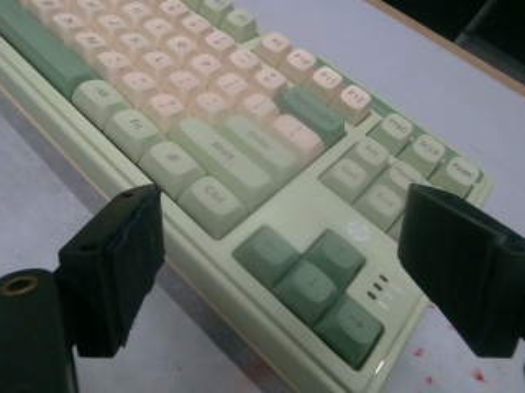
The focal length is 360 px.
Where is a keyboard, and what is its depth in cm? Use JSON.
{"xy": [173, 94], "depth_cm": 17.1}
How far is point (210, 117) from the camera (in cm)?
16.4
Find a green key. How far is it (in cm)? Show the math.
Pixel: (43, 49)
Edges: (20, 51), (44, 26)
Span in the image = sqrt((44 - 20)^2 + (51 - 26)^2) = 35 px
Real span: about 1.7 cm
Depth = focal length * real span / span in the image = 360 * 1.7 / 35 = 17.5 cm
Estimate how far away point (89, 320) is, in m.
0.068
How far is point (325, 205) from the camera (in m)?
0.154
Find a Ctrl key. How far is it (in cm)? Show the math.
Pixel: (207, 200)
Edges: (191, 185), (233, 227)
Span in the image = sqrt((233 - 191)^2 + (227 - 185)^2) = 59 px
Real span: about 2.2 cm
Depth = focal length * real span / span in the image = 360 * 2.2 / 59 = 13.4 cm
